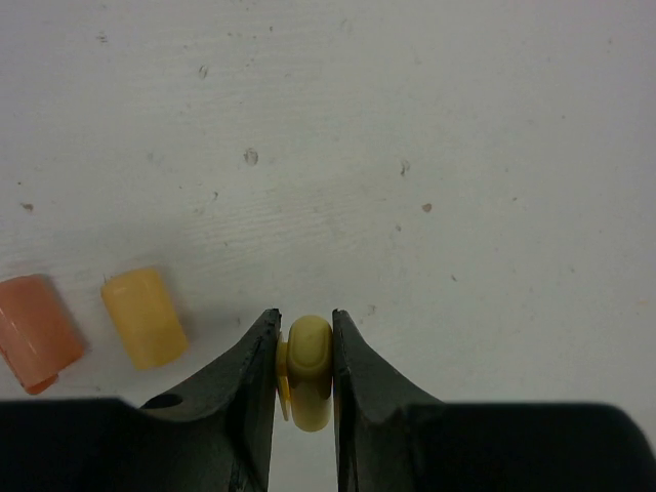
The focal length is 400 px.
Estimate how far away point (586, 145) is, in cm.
29.6
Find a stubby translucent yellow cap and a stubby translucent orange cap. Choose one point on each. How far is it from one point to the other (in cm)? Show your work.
Stubby translucent yellow cap: pixel (135, 296), depth ≈ 16.5 cm
Stubby translucent orange cap: pixel (39, 343), depth ≈ 15.0 cm
Difference in the image plane ≈ 3.4 cm
Depth difference = 16.5 − 15.0 = 1.5 cm
Total distance = √(difference in the image plane² + depth difference²) = √(3.4² + 1.5²) = 3.7 cm
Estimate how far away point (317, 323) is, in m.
0.126
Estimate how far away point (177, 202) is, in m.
0.187
